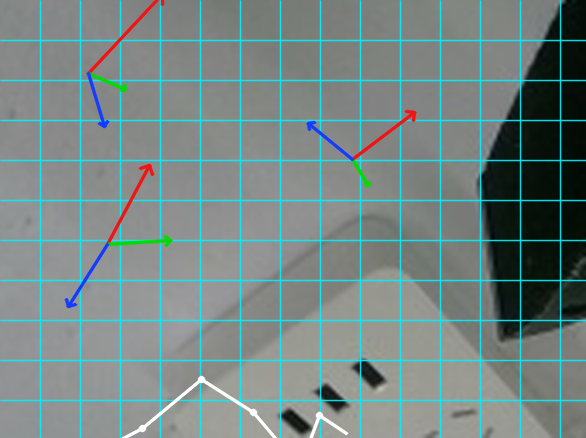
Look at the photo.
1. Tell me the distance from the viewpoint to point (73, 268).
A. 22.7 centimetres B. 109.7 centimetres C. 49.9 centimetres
A.
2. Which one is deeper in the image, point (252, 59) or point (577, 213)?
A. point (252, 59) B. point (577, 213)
A.
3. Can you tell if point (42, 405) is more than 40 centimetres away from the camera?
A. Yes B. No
B.
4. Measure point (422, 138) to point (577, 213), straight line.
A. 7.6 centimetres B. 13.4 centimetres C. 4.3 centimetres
B.
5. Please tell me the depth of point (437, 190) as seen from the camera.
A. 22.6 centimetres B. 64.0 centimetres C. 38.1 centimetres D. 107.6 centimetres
A.
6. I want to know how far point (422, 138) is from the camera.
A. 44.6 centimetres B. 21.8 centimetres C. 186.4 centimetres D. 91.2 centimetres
B.
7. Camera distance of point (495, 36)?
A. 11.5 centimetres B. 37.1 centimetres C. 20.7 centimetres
C.
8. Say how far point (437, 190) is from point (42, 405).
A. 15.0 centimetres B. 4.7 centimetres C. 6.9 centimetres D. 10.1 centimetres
A.
